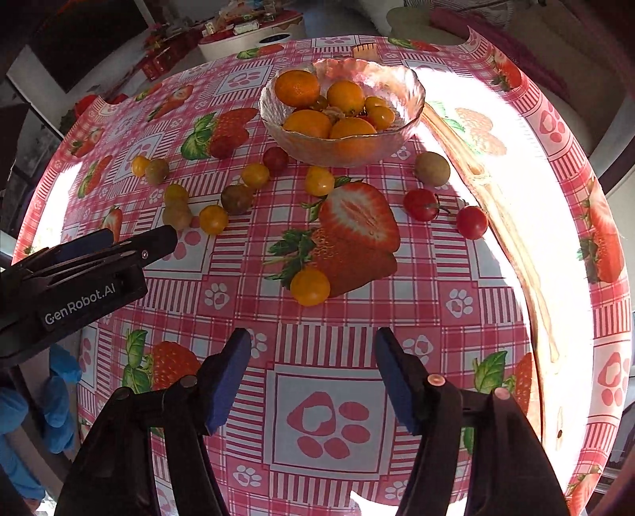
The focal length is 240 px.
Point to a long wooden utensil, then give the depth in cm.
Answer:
(512, 238), 12.6 cm

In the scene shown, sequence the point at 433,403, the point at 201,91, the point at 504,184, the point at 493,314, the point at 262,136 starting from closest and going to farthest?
the point at 433,403 < the point at 493,314 < the point at 504,184 < the point at 262,136 < the point at 201,91

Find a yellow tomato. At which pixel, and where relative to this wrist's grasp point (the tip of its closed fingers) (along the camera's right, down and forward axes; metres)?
[310, 287], offset (-0.002, -0.028, 0.000)

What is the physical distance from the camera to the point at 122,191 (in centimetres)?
20.9

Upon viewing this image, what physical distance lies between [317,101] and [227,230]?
0.128m

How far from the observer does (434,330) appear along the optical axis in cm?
12.6

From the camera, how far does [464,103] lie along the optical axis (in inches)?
7.16

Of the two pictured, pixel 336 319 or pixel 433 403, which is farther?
pixel 336 319

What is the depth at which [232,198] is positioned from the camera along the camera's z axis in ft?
0.509

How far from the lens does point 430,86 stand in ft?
0.644

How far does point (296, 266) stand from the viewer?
15.1cm

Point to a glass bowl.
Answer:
(409,83)

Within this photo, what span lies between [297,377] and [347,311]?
0.048m

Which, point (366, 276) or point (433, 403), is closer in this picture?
point (433, 403)

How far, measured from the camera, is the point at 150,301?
6.27 inches

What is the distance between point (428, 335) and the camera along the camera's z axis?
126 millimetres

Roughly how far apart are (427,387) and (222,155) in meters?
0.217

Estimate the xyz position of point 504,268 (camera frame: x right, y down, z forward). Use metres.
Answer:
(0.132, -0.002, 0.129)

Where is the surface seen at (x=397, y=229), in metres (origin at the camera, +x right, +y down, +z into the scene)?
(0.055, -0.027, 0.149)

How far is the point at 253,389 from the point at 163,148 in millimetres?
270
